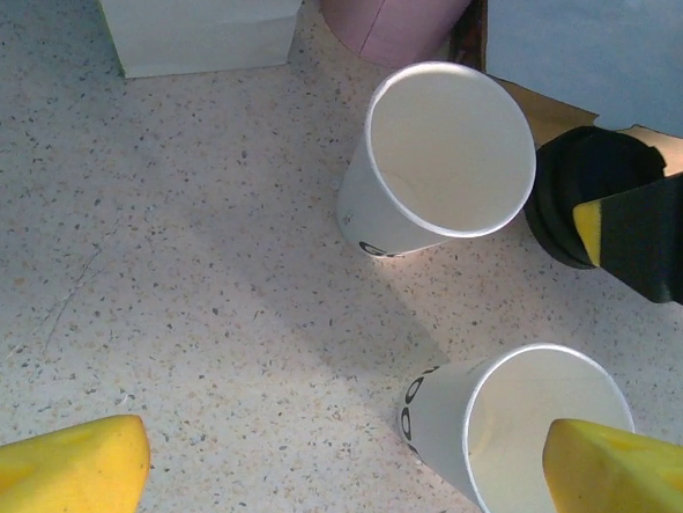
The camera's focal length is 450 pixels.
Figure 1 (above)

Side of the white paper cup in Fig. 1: right.
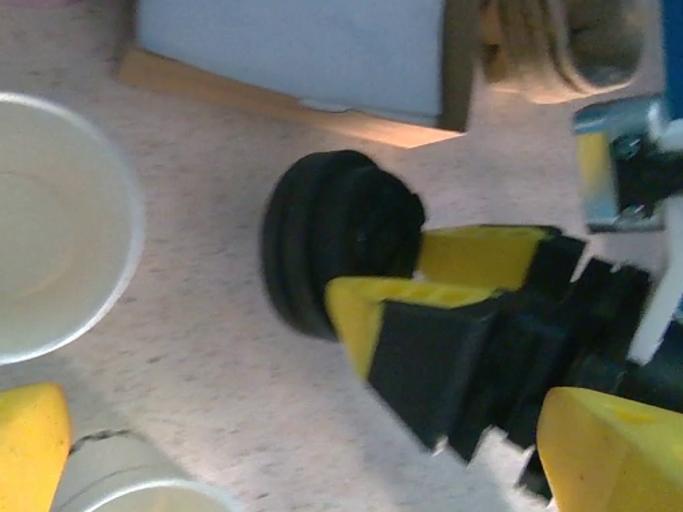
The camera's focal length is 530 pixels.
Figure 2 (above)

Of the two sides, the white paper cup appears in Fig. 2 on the left.
